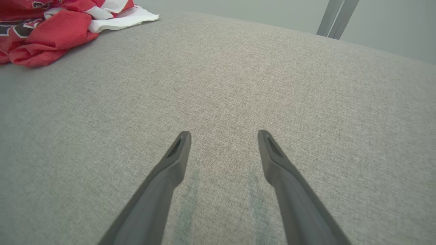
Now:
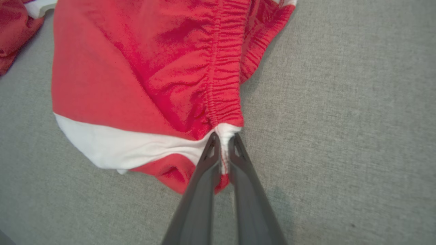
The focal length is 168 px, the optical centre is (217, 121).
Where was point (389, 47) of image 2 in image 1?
[381, 117]
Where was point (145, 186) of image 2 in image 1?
hidden
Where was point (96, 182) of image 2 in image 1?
[115, 178]
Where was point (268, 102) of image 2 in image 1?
[287, 138]
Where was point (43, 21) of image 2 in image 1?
[97, 36]
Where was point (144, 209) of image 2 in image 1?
hidden
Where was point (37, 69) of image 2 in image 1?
[82, 70]
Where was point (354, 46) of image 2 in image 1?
[354, 111]
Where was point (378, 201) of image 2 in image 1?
[379, 237]
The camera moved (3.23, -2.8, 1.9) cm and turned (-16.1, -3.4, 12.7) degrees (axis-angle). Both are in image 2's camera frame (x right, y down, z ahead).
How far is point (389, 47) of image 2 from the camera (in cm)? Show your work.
Match in image 1: (381, 117)
Lens distortion: too large to triangulate
Depth by eye: about 12.7 cm
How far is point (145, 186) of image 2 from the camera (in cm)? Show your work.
Match in image 1: hidden, so can't triangulate
Depth by eye: about 13.2 cm
